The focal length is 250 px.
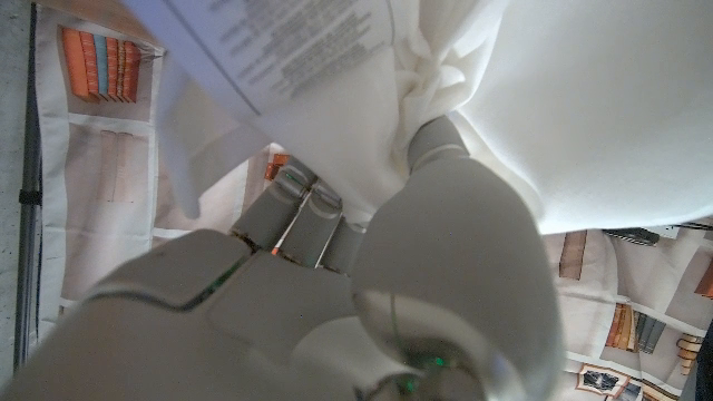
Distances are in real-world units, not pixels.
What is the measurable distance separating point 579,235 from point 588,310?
0.567 ft

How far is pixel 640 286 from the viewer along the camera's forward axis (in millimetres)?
644

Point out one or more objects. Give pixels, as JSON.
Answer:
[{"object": "cloth", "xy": [535, 100]}]

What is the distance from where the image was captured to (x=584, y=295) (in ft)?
1.967

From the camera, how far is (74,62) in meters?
0.459

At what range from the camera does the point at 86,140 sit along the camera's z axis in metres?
0.488

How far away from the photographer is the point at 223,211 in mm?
524

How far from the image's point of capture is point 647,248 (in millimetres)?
644

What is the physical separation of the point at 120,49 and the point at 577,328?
3.741 ft

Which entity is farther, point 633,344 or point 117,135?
point 633,344

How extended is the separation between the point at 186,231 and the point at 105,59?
1.085 ft

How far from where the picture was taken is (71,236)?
1.675 ft

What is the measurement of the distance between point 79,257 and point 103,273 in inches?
2.04

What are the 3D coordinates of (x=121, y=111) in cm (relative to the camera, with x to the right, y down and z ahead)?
(-46.8, -17.6, 48.5)

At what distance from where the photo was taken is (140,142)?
494mm

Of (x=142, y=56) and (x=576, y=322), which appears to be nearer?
(x=142, y=56)

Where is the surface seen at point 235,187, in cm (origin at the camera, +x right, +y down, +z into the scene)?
(-26.3, -4.2, 52.1)
